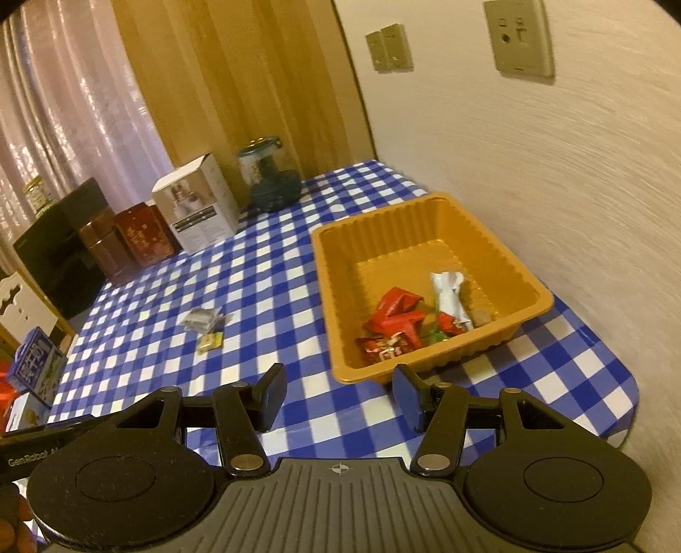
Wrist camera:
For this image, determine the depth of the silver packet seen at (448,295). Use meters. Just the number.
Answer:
0.35
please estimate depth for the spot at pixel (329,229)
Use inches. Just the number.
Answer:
18
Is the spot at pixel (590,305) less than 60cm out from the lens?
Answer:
yes
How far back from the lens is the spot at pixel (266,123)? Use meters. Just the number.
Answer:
0.70
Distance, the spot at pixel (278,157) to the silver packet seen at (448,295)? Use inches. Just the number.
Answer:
20
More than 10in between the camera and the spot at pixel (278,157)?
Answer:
yes
